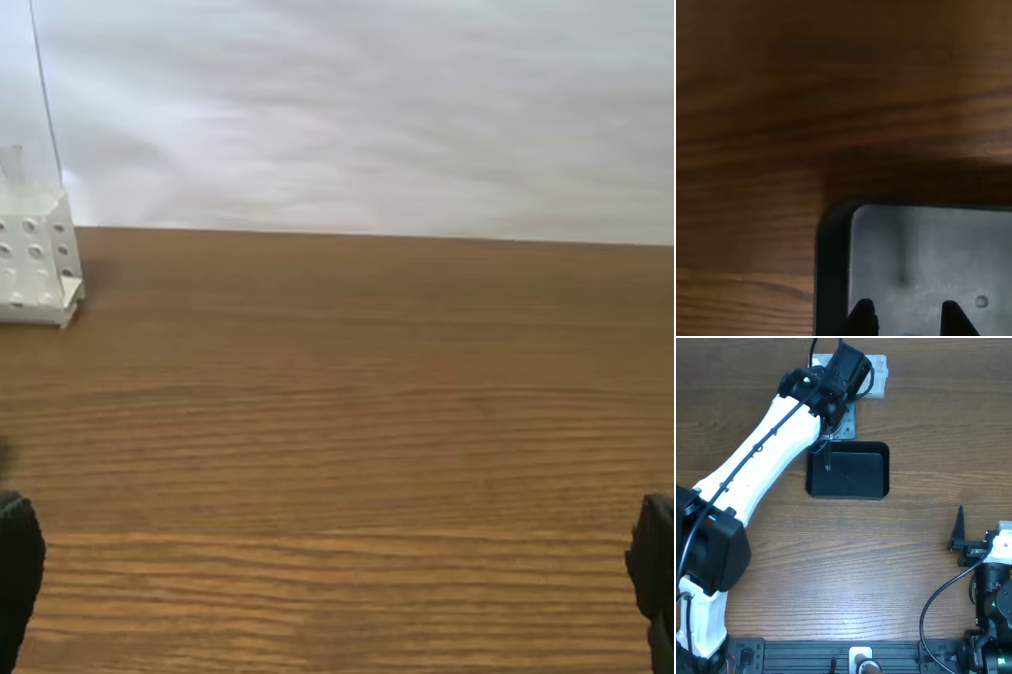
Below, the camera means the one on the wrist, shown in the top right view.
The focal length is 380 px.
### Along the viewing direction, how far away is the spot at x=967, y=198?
214 millimetres

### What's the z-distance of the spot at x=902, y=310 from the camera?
219 millimetres

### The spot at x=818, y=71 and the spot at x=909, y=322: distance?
158 millimetres

